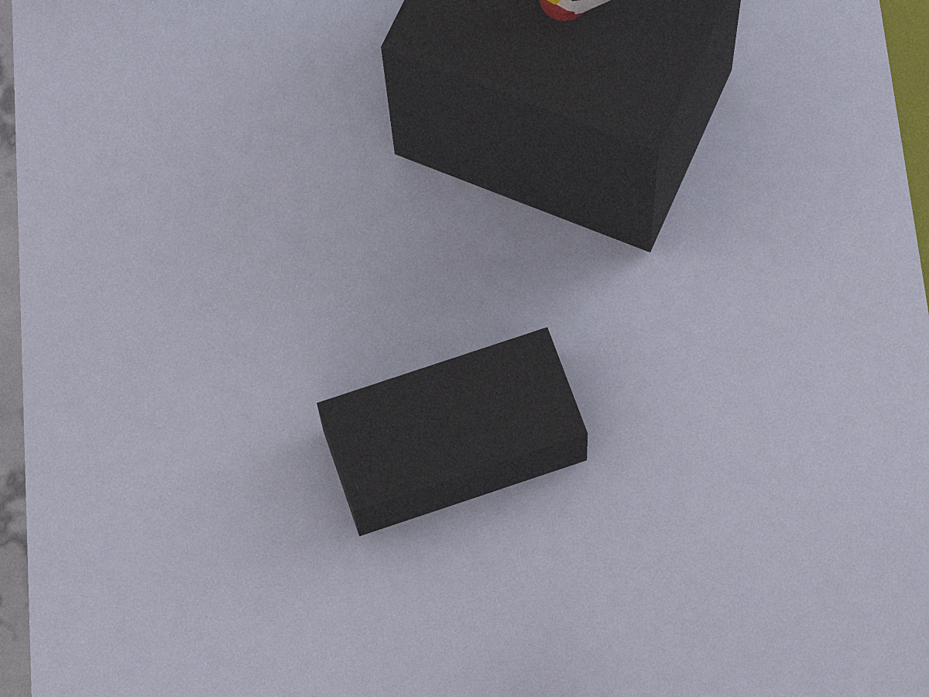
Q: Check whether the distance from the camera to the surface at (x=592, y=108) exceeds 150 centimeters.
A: No.
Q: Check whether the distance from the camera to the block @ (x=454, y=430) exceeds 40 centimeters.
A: Yes.
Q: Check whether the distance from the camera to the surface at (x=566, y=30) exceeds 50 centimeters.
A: Yes.
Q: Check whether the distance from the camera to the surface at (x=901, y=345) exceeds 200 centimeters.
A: No.
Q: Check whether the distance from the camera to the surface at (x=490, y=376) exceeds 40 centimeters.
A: Yes.
